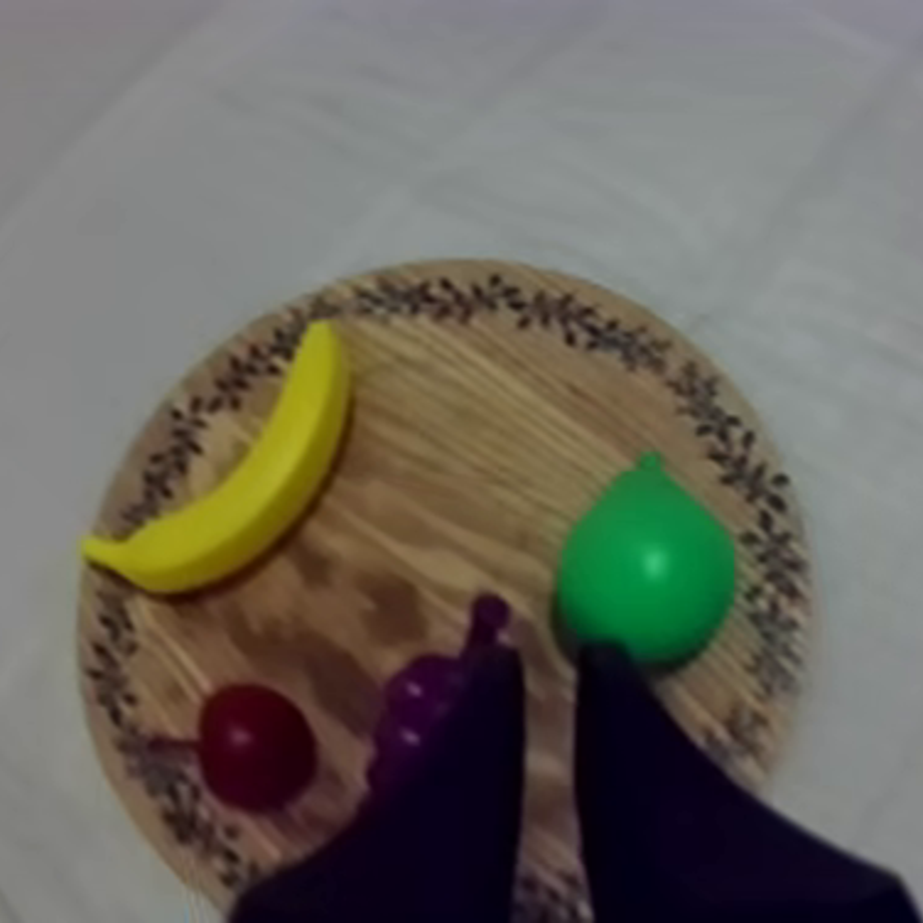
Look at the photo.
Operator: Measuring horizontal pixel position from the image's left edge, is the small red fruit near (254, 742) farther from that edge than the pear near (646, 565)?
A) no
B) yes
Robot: A) no
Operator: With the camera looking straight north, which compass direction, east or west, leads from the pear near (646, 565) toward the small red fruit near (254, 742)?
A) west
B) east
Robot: A) west
